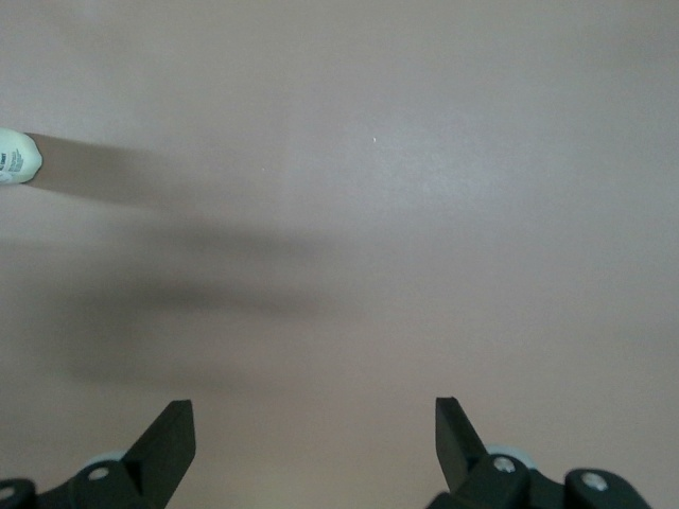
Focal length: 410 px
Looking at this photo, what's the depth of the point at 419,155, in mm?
~565 mm.
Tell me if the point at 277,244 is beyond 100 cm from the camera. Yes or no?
No.
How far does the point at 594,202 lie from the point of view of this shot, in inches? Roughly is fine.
~22 in.
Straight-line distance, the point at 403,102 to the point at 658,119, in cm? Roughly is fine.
~35 cm.
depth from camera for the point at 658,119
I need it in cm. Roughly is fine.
~55 cm.
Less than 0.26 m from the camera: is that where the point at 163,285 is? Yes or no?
No.
